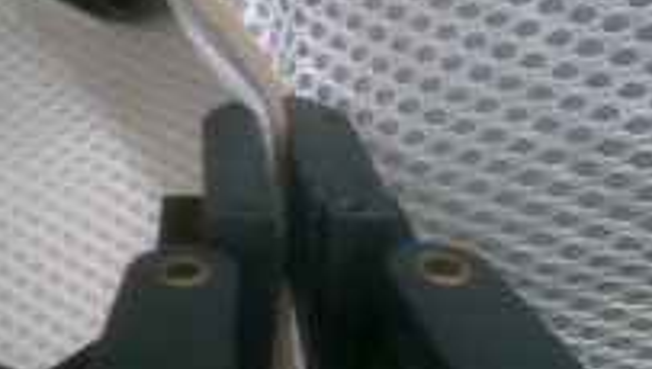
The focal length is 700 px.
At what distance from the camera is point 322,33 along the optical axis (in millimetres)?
115

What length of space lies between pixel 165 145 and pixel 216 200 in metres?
0.049

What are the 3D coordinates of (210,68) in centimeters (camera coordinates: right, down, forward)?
(-1.8, -1.8, 10.6)

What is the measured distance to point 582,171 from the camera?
0.352 ft

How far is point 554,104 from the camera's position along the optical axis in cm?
10.5

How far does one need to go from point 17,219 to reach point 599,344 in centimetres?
10.4

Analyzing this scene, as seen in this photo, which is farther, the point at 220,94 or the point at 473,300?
the point at 220,94

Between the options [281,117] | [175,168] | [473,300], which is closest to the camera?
[473,300]

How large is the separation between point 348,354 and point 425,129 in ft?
0.135

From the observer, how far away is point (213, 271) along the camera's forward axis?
7.1cm

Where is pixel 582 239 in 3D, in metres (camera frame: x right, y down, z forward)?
(0.037, 0.008, 0.111)

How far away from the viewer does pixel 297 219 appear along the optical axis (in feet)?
0.299

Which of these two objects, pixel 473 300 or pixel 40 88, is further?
pixel 40 88

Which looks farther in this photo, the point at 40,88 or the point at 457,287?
the point at 40,88

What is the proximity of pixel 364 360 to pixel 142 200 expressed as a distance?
6.0 cm

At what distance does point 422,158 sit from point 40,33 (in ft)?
0.276

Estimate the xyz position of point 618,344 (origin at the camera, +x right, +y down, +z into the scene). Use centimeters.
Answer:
(4.3, 2.4, 11.6)

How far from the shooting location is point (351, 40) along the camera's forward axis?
0.113 meters

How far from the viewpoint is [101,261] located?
12.7 cm

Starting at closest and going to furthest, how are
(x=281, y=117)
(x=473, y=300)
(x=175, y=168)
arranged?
(x=473, y=300)
(x=281, y=117)
(x=175, y=168)

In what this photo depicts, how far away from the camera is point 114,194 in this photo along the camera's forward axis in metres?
0.130

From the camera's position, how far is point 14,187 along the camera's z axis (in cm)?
13.5
